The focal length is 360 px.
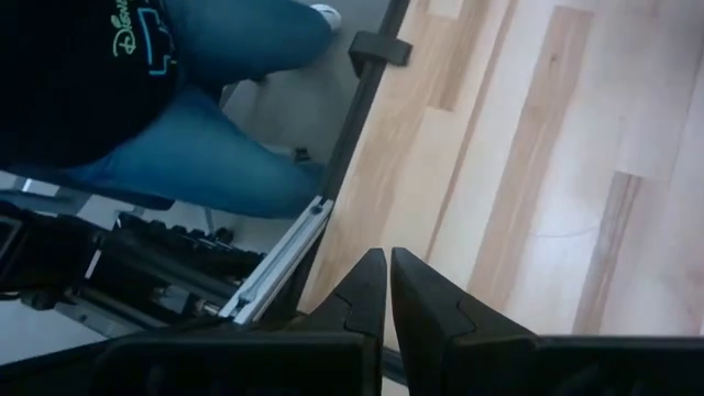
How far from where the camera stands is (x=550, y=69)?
34.0cm

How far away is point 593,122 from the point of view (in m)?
0.323

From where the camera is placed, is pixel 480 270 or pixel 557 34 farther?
pixel 557 34

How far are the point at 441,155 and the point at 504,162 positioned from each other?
0.057 m

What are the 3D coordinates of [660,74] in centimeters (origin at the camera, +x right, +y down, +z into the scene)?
(27.9, -11.4, 32.1)

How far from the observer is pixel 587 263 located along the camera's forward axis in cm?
30.2

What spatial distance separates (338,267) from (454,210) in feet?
0.397

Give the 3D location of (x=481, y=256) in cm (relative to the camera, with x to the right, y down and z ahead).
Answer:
(11.4, 5.1, 31.8)

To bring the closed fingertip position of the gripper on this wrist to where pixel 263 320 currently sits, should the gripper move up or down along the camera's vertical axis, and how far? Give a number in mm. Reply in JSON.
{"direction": "down", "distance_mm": 74}

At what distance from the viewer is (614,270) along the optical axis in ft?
0.976

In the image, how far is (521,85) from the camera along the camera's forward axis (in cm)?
34.2

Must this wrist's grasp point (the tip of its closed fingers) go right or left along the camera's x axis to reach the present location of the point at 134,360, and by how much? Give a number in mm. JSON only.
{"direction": "left", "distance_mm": 33}

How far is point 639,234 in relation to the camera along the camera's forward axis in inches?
11.78

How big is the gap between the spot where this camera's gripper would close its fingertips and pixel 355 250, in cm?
23.1

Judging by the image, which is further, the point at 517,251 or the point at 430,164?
the point at 430,164

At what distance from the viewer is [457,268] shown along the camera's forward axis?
319mm

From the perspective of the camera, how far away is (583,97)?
1.080ft

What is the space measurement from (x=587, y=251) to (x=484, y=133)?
13.6 centimetres

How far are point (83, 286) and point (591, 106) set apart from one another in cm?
52.1

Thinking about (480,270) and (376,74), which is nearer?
(480,270)

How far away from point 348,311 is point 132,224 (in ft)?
1.293

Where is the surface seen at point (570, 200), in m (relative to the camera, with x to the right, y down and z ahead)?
(0.192, 0.001, 0.314)

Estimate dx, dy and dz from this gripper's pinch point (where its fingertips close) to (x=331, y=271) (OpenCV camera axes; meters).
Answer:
(-0.031, 0.049, 0.229)

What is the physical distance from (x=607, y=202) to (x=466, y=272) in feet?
0.445

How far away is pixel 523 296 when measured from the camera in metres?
0.306
